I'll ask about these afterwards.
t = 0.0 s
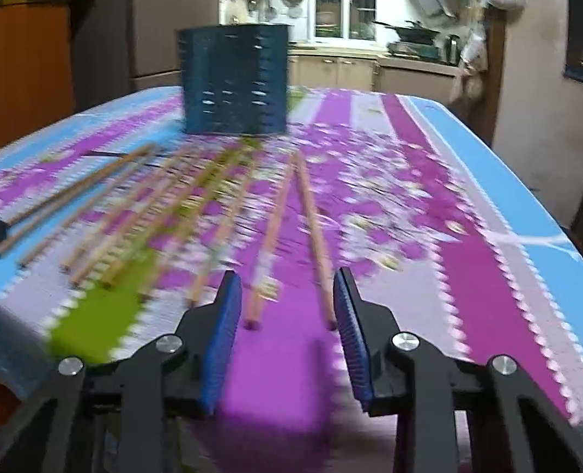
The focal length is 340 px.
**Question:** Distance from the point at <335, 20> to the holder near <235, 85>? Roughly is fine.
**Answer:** 138 inches

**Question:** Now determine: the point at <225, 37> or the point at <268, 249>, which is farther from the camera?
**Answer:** The point at <225, 37>

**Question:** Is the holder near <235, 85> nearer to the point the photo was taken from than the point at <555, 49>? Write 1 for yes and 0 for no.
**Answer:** 1

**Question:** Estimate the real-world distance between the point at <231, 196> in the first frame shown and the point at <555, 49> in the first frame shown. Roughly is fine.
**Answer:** 66 inches

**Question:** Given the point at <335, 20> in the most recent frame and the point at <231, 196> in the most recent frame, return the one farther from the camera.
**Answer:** The point at <335, 20> in the most recent frame

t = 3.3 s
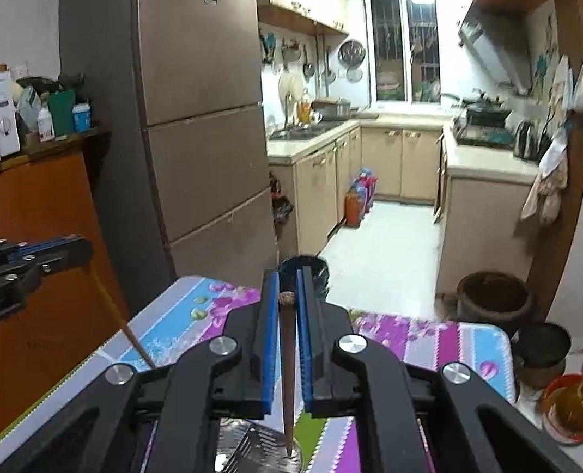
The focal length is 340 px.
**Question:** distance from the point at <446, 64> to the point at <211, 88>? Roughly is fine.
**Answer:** 109 inches

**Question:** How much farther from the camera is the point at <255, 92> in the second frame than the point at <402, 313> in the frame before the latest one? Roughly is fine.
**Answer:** 39 inches

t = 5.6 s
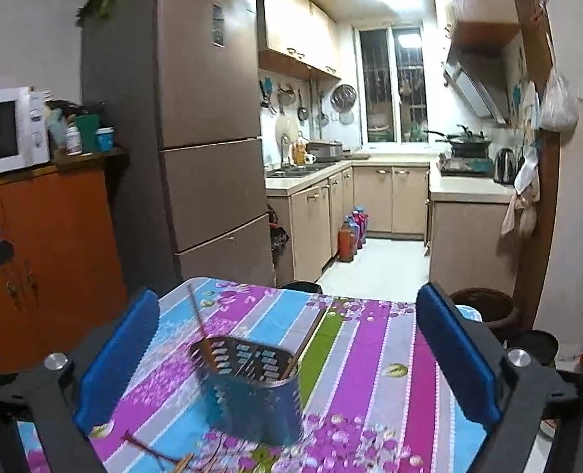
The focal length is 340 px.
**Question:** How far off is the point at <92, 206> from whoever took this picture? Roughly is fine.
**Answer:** 39 inches

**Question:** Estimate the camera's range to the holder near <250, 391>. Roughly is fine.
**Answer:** 14 inches

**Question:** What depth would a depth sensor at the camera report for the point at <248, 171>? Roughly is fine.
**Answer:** 53 inches

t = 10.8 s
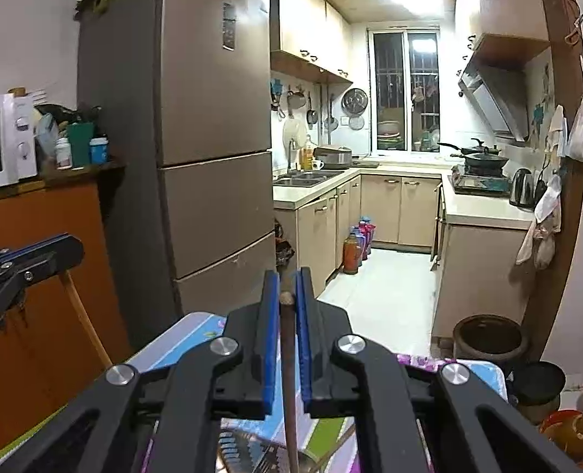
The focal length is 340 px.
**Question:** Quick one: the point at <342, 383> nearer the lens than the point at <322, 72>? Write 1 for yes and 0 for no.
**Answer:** 1

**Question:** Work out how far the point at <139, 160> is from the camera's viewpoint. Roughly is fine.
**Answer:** 36 inches

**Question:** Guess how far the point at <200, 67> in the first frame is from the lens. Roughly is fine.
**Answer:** 14 inches

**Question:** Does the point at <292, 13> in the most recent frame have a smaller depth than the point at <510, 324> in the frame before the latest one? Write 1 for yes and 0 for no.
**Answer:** 0

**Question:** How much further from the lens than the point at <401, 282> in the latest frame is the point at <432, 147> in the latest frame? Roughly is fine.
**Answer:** 27 inches

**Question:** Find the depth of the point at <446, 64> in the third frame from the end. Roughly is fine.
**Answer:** 107 inches

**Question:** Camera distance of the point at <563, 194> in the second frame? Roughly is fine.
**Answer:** 40 inches

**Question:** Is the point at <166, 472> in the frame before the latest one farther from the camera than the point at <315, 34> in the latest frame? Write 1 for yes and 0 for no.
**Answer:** 0

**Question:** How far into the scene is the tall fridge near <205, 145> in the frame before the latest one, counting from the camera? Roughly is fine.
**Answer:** 44 inches

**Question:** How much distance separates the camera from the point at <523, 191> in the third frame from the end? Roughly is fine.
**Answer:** 49 inches

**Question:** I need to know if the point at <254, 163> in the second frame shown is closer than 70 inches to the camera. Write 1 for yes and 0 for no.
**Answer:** 1

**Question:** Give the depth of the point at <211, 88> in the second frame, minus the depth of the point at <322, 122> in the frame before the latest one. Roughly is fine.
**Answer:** -100 inches

